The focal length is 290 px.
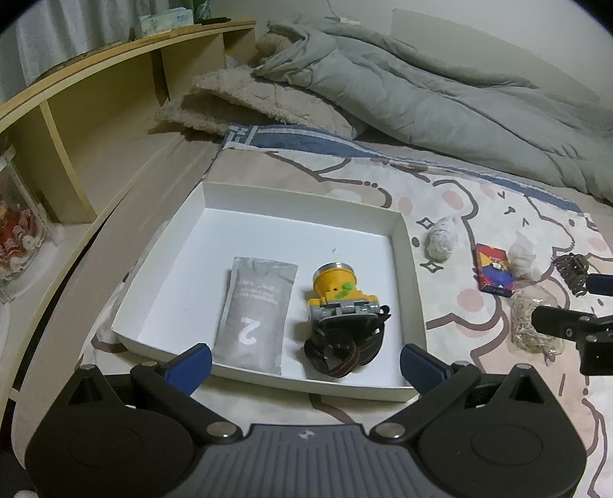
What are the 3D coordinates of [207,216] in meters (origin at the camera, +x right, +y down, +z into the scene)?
(-0.145, -0.091, 0.397)

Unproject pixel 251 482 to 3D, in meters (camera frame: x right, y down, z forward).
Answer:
(-0.010, 0.038, 0.043)

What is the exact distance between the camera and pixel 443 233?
36.5 cm

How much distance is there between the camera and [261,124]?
47.9cm

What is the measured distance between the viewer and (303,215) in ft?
1.312

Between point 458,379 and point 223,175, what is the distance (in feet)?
1.468

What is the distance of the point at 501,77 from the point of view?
374mm

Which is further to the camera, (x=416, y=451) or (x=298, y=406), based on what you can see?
(x=298, y=406)

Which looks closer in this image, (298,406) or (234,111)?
(298,406)

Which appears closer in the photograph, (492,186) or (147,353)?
(147,353)

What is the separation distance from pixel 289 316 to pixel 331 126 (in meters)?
0.372

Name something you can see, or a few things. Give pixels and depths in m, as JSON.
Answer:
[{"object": "flat pouch", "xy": [254, 312], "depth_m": 0.294}, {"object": "shallow tray", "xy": [410, 264], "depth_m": 0.333}, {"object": "bed sheet", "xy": [459, 199], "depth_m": 0.438}, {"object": "duvet", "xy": [440, 99], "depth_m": 0.488}, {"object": "small card box", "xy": [494, 270], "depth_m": 0.334}, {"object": "crumpled wad", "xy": [442, 243], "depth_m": 0.359}]

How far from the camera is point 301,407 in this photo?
272 mm

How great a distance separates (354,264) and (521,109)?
50.9cm

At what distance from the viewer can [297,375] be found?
284 mm

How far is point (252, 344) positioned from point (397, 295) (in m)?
0.179

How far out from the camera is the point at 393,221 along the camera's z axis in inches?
15.31

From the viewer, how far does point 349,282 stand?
11.37 inches
